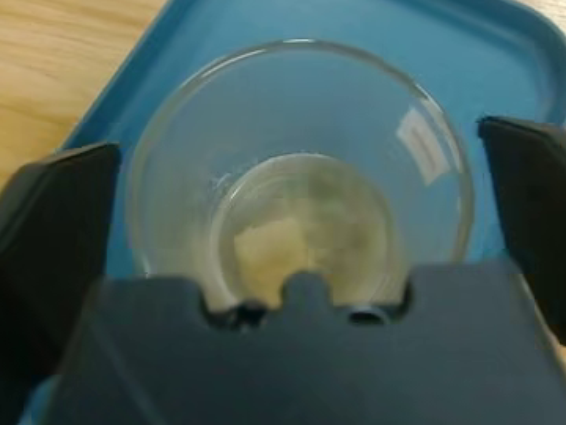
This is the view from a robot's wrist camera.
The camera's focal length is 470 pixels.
How much further from the lens than point (525, 197) is point (44, 5) (centimetres)? Just the number. -> 10.8
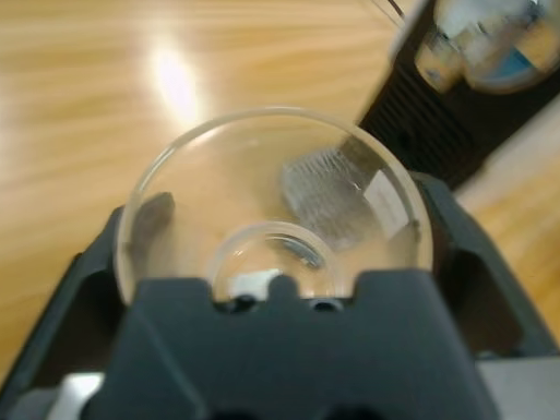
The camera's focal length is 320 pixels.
How much further from the lens than point (317, 410) is point (312, 67) (centimetres)? Just the number. -> 34.4
